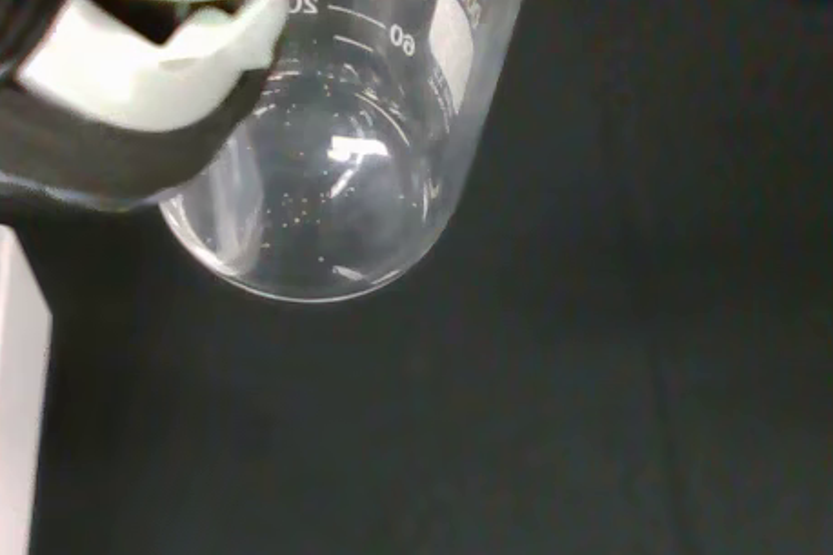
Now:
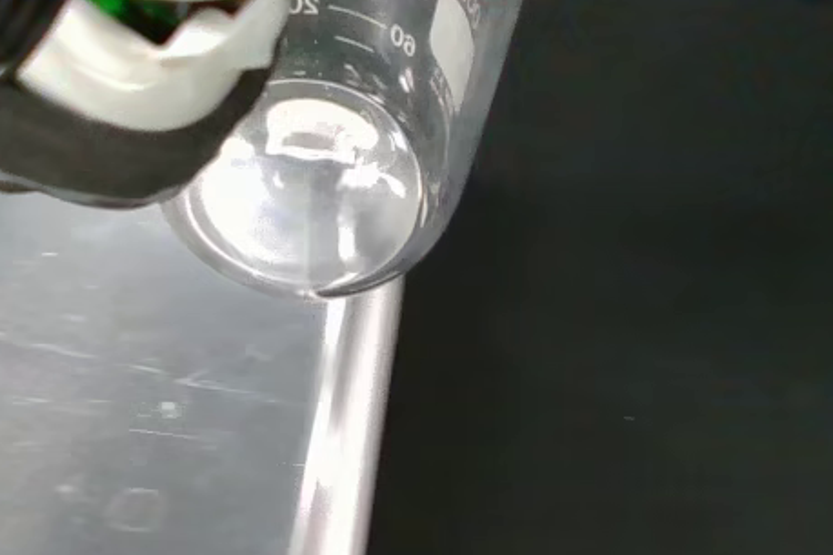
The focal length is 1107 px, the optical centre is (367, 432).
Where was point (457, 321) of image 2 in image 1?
[106, 341]
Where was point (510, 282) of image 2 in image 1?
[152, 301]
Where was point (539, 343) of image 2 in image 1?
[182, 348]
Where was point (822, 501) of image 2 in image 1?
[438, 443]
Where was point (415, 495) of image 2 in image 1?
[78, 499]
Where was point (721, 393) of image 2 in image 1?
[345, 367]
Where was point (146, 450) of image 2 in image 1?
out of view
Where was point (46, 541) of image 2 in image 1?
out of view
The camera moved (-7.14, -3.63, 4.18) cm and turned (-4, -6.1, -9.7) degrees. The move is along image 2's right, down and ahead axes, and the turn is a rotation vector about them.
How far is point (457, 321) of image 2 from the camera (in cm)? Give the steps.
Match in image 1: (106, 341)
Lens distortion: small
Corrected for the turn = (106, 341) rotated by (4, 6.1, 9.7) degrees = (251, 233)
Parallax in x = 251 − 457 = -206 px
Pixels from centre = 251 − 367 = -116 px
Depth = (focal length × move right − pixels from centre × move ahead) / parallax = (1107 × (-7.14) − (-116) × 4.18) / (-206) = (-7903.98 − (-484.88)) / (-206) = -7419.1 / (-206) = 36.0 cm
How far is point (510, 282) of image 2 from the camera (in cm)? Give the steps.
Match in image 1: (152, 301)
Lens distortion: small
Corrected for the turn = (152, 301) rotated by (4, 6.1, 9.7) degrees = (301, 200)
Parallax in x = 301 − 510 = -209 px
Pixels from centre = 301 − 367 = -66 px
Depth = (focal length × move right − pixels from centre × move ahead) / parallax = (1107 × (-7.14) − (-66) × 4.18) / (-209) = (-7903.98 − (-275.88)) / (-209) = -7628.1 / (-209) = 36.5 cm
